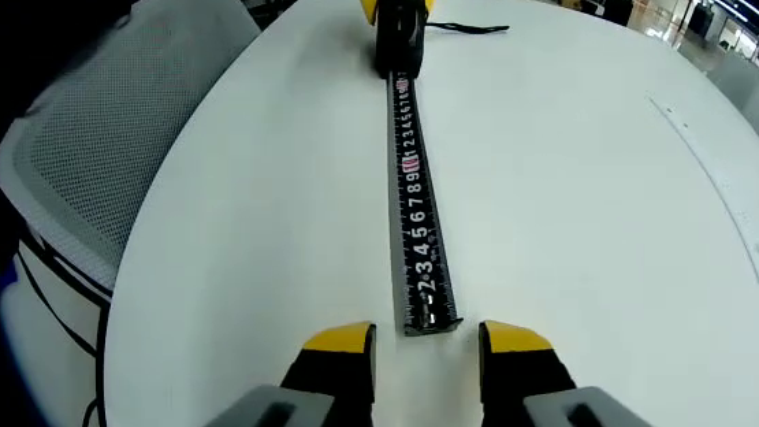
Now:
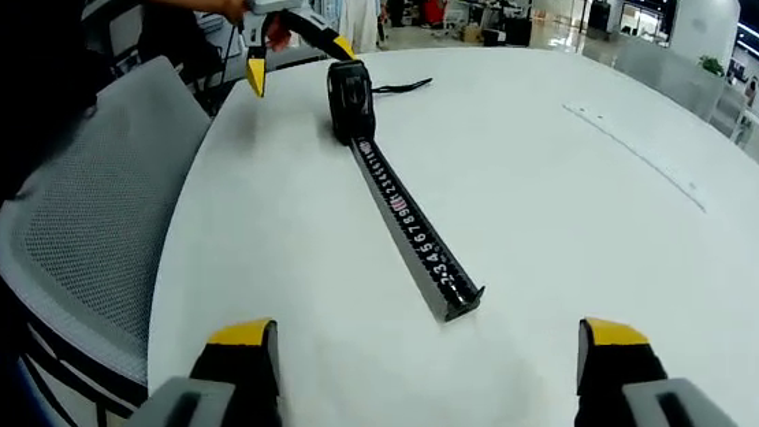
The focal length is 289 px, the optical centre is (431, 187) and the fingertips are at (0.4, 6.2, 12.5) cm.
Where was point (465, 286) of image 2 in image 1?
[444, 303]
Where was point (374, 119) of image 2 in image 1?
[421, 55]
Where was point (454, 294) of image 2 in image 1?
[424, 310]
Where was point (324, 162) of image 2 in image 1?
[355, 95]
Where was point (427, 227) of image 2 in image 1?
[431, 206]
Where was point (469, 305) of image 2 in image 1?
[439, 329]
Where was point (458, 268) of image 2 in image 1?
[445, 276]
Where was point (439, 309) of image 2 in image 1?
[401, 320]
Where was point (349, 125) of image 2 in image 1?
[391, 56]
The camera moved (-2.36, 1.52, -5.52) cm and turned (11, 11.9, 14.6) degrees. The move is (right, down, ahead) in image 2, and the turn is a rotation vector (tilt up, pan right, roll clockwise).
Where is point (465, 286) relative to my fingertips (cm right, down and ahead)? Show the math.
Same point in image 1: (444, 303)
Lens distortion: small
With the camera's turn undone = (444, 303) rotated by (-11, -11.9, -14.6) degrees = (422, 373)
Parallax in y = 373 - 286 = 87 px
Pixels from centre = 373 - 187 = 186 px
Depth = (focal length * move down - pixels from centre * move ahead) / parallax = (289 * 1.52 - 186 * (-5.52)) / 87 = (439.28 - (-1026.72)) / 87 = 1466 / 87 = 16.9 cm
Right of the camera ≈ 2.1 cm
Down from the camera ≈ 6.0 cm
From the fingertips = (right, down, depth) - fingertips = (2.1, 6.0, 16.9) - (0.4, 6.2, 12.5) = (1.7, -0.2, 4.4) cm
Between the fingers? no
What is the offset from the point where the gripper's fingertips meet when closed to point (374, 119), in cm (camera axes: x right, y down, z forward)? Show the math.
Same point in image 1: (421, 55)
Lens distortion: small
With the camera's turn undone = (421, 55) rotated by (-11, -11.9, -14.6) degrees = (337, 127)
Parallax in x = 337 - 374 = -37 px
Pixels from centre = 337 - 431 = -94 px
Depth = (focal length * move right - pixels from centre * move ahead) / parallax = (289 * (-2.36) - (-94) * (-5.52)) / (-37) = (-682.04 - 518.88) / (-37) = -1200.92 / (-37) = 32.5 cm
Right of the camera ≈ -6.6 cm
Down from the camera ≈ -7.8 cm
From the fingertips = (right, down, depth) - fingertips = (-6.6, -7.8, 32.5) - (0.4, 6.2, 12.5) = (-7.0, -14.0, 20.0) cm
Between the fingers? no
